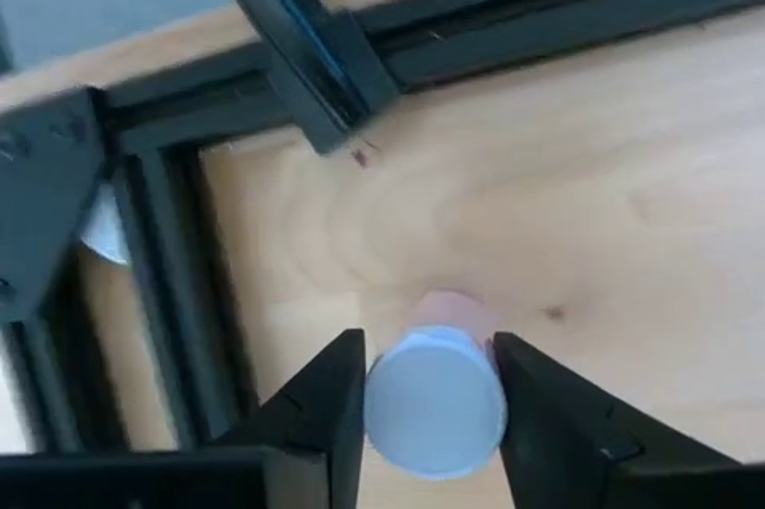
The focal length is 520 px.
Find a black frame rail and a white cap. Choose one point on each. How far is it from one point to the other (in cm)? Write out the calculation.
Black frame rail: pixel (339, 59), depth: about 11.7 cm
White cap: pixel (435, 393), depth: about 8.9 cm
Gap in the image plane: about 7.2 cm
Depth gap = 11.7 - 8.9 = 2.8 cm
Distance = sqrt(gap in the image plane^2 + depth gap^2) = sqrt(7.2^2 + 2.8^2) = 7.7 cm
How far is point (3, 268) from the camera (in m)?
0.155
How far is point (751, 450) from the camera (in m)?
0.139
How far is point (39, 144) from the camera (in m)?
0.145
